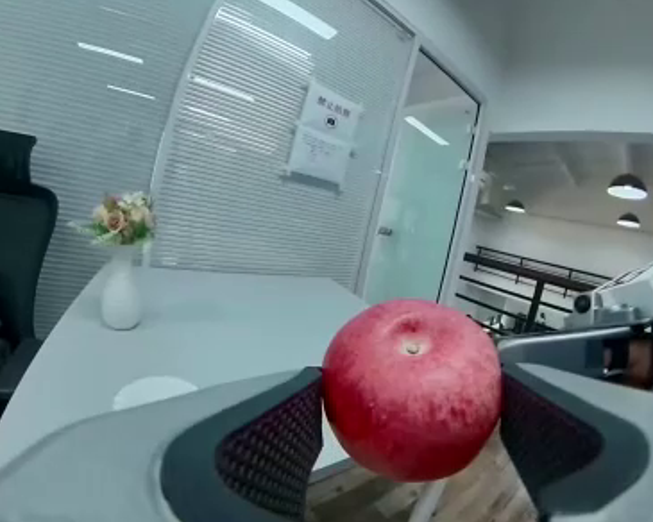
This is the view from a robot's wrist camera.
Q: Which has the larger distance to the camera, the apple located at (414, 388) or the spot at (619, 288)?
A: the spot at (619, 288)
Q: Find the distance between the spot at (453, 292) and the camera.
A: around 2.15 meters
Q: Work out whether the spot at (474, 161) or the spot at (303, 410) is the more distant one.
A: the spot at (474, 161)
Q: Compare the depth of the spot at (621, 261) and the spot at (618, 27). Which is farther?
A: the spot at (621, 261)
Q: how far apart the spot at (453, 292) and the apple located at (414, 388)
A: around 2.34 meters
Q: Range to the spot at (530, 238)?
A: around 4.33 meters
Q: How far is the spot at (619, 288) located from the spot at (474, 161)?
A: around 2.30 meters
